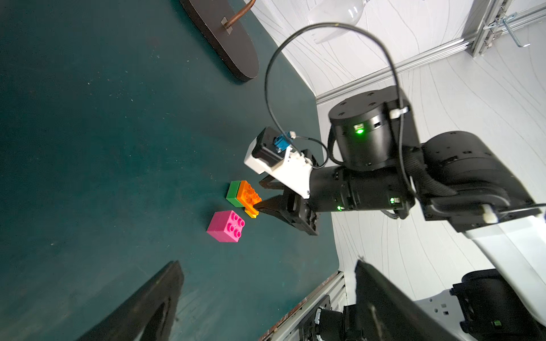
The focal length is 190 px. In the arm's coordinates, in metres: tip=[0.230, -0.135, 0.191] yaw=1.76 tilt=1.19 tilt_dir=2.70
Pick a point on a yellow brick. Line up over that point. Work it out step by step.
Yellow brick: at (251, 213)
Spot straight below the gripper: (119, 260)
Offset right in the picture: about 0.177 m
Offset up in the picture: about 0.063 m
Picture right, in the arm's axes = (cos(yaw), sin(yaw)) = (cos(1.76), sin(1.76)) = (-0.188, 0.982)
Picture up, in the arm's axes = (-sin(yaw), cos(yaw)) = (-0.982, -0.188)
Move = offset right * picture right + offset up * picture up = 0.177 * (-0.188, 0.982) + 0.063 * (-0.982, -0.188) = (-0.095, 0.162) m
Goal = tip + move = (0.230, -0.135) + (-0.095, 0.162) = (0.135, 0.027) m
Length of the move = sqrt((-0.095)^2 + 0.162^2) = 0.188 m
Lined up before the move (within 0.02 m)? 0.188 >= 0.02, so no
